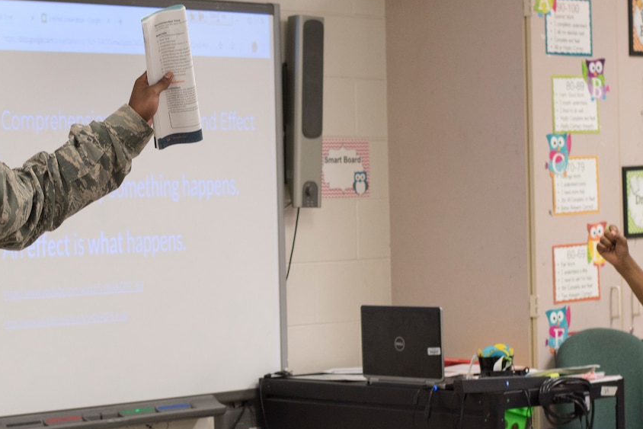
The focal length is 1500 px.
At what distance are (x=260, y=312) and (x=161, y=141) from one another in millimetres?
2011

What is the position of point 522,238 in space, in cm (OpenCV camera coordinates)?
(68, 8, 521)

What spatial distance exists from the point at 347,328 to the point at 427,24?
3.68 feet

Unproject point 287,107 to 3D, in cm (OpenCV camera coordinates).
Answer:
(-12, -37, 517)

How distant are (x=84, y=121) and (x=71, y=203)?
1951mm

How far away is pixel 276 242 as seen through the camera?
508 cm

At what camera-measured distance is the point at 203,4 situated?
4885 millimetres

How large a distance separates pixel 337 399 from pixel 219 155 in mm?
882

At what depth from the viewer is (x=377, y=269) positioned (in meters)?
5.53

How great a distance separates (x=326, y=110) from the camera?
210 inches

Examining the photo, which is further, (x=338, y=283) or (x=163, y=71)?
(x=338, y=283)

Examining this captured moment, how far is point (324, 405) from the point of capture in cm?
485

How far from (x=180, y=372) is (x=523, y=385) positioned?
1079 millimetres

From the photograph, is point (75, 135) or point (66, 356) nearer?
point (75, 135)

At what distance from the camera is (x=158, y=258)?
475 centimetres

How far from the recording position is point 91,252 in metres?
4.56

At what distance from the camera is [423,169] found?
18.0 ft

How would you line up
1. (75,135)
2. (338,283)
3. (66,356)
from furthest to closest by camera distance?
(338,283) → (66,356) → (75,135)

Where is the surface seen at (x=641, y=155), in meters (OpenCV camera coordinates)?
(1.15, -0.21, 5.60)

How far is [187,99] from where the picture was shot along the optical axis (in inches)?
121

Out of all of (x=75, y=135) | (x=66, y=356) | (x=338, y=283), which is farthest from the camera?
(x=338, y=283)

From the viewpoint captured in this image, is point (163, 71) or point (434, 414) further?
point (434, 414)

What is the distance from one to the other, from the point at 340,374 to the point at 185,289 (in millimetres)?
596
